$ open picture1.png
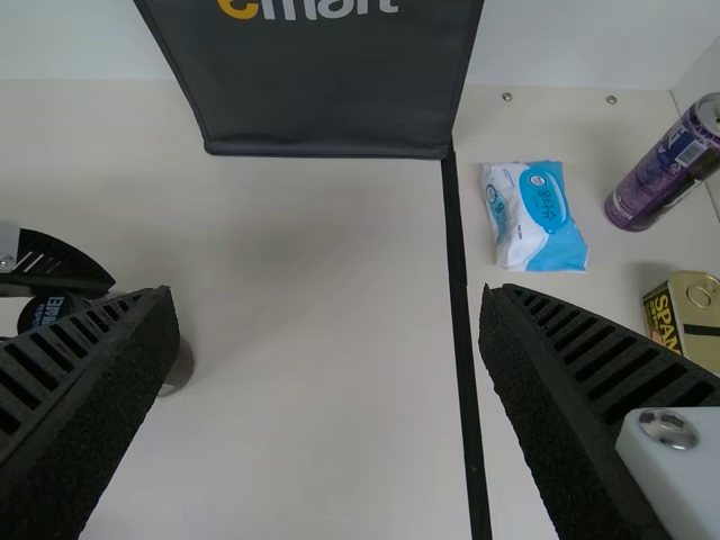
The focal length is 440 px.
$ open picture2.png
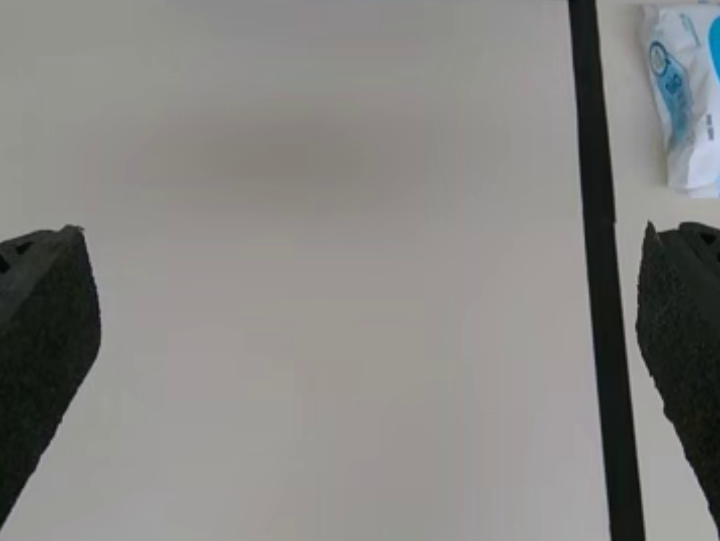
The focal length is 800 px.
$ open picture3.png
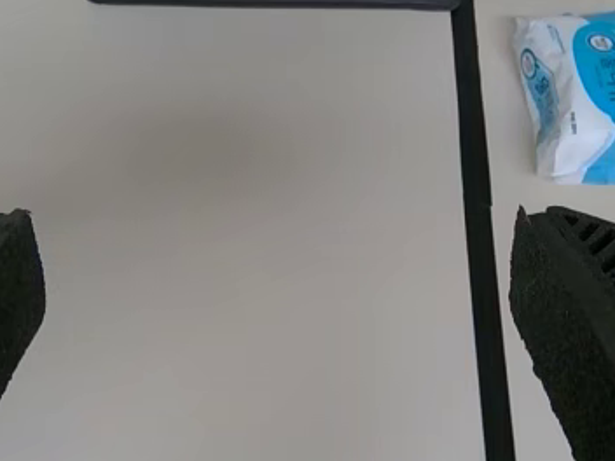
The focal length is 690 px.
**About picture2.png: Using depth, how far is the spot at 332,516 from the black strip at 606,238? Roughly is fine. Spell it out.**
Twenty-two centimetres.

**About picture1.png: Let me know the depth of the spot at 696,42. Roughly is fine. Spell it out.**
Fifty-four centimetres.

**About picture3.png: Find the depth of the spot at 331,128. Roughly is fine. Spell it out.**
Forty-nine centimetres.

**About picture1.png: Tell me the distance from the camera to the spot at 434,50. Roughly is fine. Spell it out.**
Forty-one centimetres.

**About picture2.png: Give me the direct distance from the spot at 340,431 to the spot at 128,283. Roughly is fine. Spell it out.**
Fifteen centimetres.

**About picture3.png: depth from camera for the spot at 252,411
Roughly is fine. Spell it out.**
Forty-two centimetres.

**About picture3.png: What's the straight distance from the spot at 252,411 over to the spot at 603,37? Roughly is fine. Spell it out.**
Thirty-four centimetres.

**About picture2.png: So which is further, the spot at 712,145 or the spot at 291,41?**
The spot at 291,41.

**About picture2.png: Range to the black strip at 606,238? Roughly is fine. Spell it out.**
Forty-five centimetres.

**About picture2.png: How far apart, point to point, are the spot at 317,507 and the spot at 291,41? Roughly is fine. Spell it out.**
Twenty-nine centimetres.

